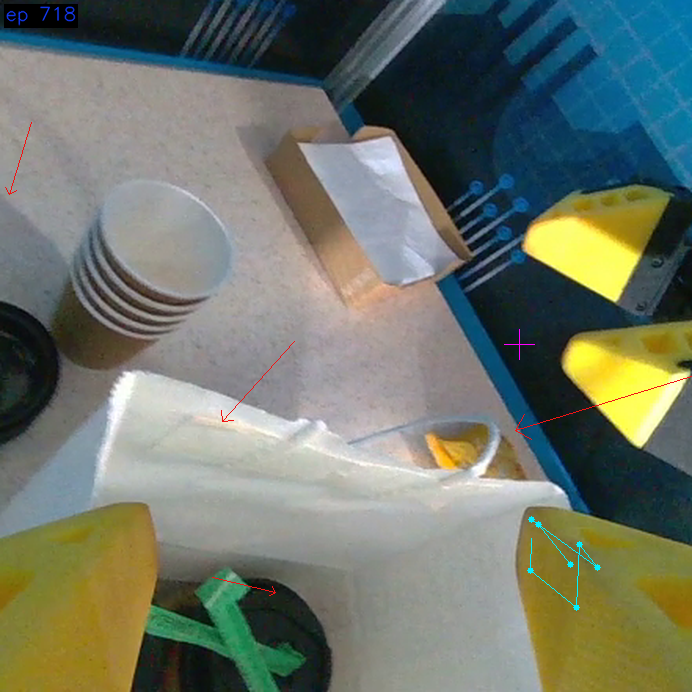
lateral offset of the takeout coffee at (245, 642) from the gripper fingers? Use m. 0.035 to the left
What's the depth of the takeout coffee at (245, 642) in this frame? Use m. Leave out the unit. 0.242
